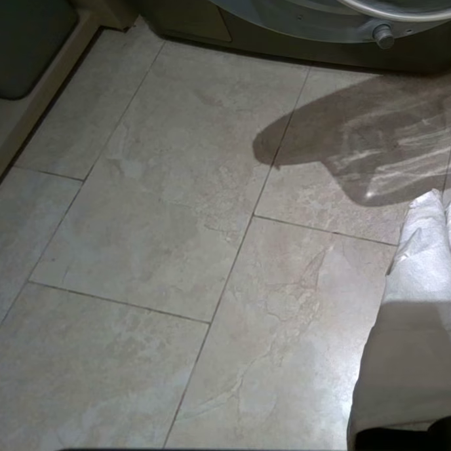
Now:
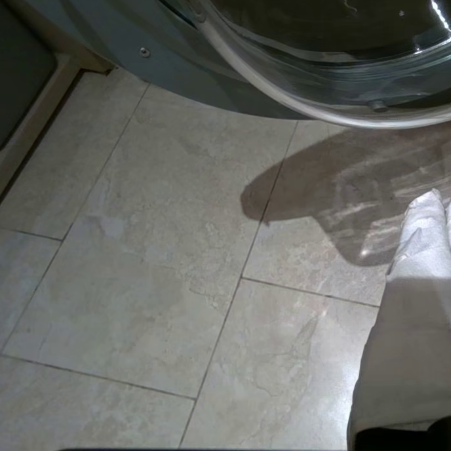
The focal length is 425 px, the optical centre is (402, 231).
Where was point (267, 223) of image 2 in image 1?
[277, 167]
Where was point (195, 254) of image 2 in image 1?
[209, 194]
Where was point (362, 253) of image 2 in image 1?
[368, 195]
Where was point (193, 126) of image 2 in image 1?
[207, 80]
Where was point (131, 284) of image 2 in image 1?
[149, 220]
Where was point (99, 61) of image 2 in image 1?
[118, 17]
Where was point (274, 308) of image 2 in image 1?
[284, 243]
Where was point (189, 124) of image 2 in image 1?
[203, 78]
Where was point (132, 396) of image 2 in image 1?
[151, 319]
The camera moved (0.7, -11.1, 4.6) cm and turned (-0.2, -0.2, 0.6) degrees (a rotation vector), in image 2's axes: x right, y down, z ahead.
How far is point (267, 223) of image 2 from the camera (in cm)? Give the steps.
Match in image 1: (277, 167)
Lens distortion: small
Without the rotation = (277, 167) rotated by (0.2, 0.2, -0.6) degrees = (278, 167)
Shift in y = 167 − 223 = -56 px
Pixels from centre = 167 − 231 = -64 px
Depth = (focal length × move down − pixels from centre × move ahead) / shift = (425 × (-11.1) − (-64) × 4.6) / (-56) = (-4717.5 − (-294.4)) / (-56) = -4423.1 / (-56) = 79.0 cm
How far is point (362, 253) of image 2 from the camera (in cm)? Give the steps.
Match in image 1: (368, 195)
Lens distortion: small
Without the rotation = (368, 195) rotated by (0.2, 0.2, -0.6) degrees = (369, 194)
Shift in y = 194 − 253 = -59 px
Pixels from centre = 194 − 231 = -37 px
Depth = (focal length × move down − pixels from centre × move ahead) / shift = (425 × (-11.1) − (-37) × 4.6) / (-59) = (-4717.5 − (-170.2)) / (-59) = -4547.3 / (-59) = 77.1 cm
